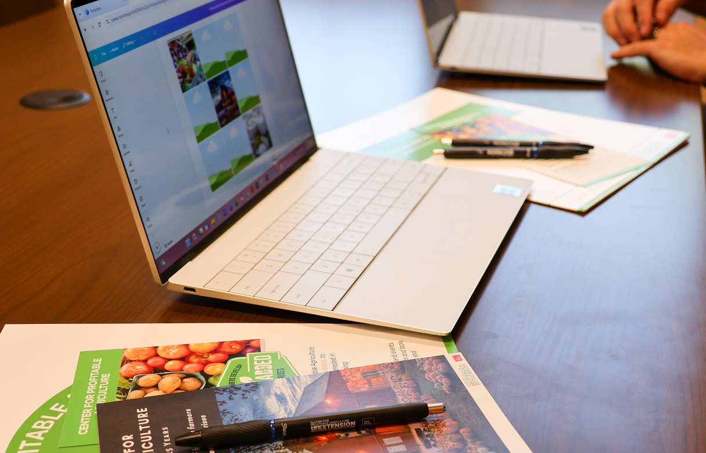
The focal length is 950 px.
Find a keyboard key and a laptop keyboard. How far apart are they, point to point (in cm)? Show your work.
Keyboard key: at (382, 232), depth ≈ 66.4 cm
Laptop keyboard: at (329, 232), depth ≈ 66.2 cm
Offset in the image plane ≈ 3.7 cm
Depth offset = 66.4 - 66.2 = 0.2 cm
Straight-line distance = sqrt(offset in the image plane^2 + depth offset^2) = sqrt(3.7^2 + 0.2^2) = 3.7 cm
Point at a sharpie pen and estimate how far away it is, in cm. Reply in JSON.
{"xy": [306, 426], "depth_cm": 51.6}
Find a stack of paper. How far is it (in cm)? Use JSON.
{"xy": [514, 125], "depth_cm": 86.6}
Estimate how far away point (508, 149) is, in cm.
80.4
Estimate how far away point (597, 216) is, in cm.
71.6
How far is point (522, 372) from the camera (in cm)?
56.3
